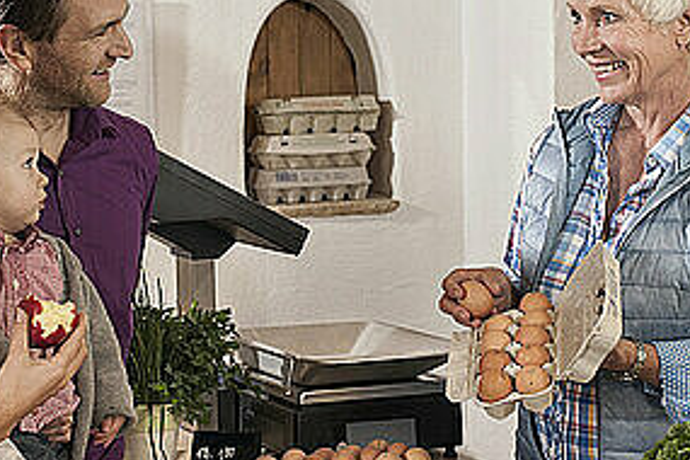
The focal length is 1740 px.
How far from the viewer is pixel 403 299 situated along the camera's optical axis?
15.2ft

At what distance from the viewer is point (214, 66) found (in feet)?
14.2

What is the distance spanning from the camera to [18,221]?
230 cm

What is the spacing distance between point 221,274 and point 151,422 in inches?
64.8

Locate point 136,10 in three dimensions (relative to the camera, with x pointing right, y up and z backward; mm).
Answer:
(-509, 536, -4248)

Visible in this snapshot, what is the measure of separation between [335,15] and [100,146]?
2.13 metres

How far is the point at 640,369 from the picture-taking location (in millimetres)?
2468

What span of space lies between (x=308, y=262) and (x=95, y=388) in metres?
2.16

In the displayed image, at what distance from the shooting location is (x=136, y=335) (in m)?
2.83

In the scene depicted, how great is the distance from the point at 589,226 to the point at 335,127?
76.4 inches

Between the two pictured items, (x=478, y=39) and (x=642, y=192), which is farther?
(x=478, y=39)

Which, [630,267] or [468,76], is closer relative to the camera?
[630,267]

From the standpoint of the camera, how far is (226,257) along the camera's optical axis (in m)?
4.38

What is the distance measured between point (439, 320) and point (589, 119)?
1974 millimetres

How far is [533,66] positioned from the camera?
429 cm

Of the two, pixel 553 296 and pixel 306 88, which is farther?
pixel 306 88

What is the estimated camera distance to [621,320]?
7.74ft

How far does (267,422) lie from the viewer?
3214 mm

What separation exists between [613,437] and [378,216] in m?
2.04

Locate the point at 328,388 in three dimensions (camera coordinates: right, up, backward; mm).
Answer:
(-30, -284, -3119)

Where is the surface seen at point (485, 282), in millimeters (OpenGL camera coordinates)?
(215, -80, -2663)
